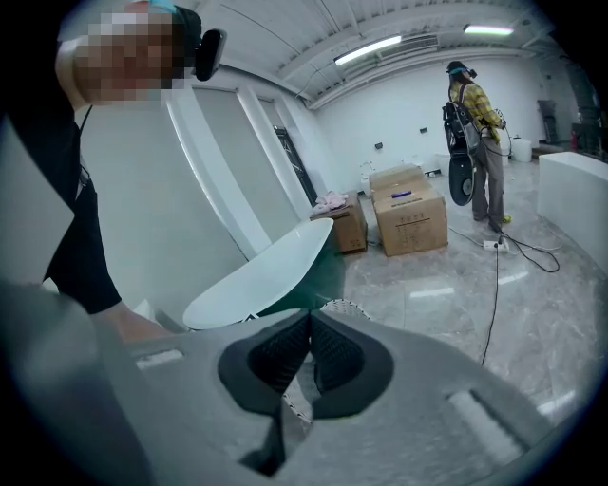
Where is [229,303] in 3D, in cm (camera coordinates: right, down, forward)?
(-53.2, 45.0, 86.1)

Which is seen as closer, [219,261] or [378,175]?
[219,261]

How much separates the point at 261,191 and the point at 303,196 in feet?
1.94

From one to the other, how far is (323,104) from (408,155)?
94.81 inches

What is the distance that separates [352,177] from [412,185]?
269.1cm

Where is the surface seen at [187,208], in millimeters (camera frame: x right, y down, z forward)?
(-957, -232, 944)

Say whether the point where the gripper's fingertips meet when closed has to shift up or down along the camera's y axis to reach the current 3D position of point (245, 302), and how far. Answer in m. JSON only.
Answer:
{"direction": "down", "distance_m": 0.427}

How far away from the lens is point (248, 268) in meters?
1.09

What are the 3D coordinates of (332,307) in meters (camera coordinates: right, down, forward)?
(0.109, 0.310, 0.597)

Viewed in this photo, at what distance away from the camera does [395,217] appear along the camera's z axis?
1.07 metres

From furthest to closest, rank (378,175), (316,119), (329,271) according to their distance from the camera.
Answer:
(316,119)
(378,175)
(329,271)

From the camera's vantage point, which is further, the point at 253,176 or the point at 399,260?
the point at 253,176

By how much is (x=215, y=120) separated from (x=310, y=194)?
6.138 ft

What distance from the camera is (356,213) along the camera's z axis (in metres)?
1.35

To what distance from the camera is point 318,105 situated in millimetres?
2770

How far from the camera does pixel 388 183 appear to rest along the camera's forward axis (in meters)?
1.34

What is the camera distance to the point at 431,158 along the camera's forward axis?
8.295ft

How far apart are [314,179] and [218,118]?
183.7cm

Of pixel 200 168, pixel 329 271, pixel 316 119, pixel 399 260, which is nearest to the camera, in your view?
pixel 329 271

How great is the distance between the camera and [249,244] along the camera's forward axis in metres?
1.20

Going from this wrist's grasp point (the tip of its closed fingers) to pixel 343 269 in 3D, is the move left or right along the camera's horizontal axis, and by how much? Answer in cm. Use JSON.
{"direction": "right", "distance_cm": 34.3}

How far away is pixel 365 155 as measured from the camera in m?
3.21

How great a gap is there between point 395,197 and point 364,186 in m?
2.19

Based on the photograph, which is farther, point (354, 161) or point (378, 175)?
point (354, 161)

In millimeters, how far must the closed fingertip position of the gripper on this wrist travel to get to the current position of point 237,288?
1044

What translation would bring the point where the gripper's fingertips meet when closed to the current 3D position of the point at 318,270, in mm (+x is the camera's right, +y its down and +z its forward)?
(63, 110, 597)

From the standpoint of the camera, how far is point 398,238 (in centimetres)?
114.5
